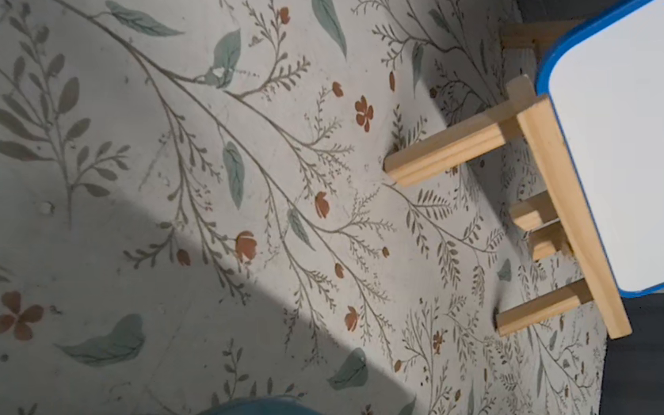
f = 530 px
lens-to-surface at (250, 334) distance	21 centimetres.
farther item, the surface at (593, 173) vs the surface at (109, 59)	The surface at (593, 173).
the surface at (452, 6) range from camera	39 centimetres.
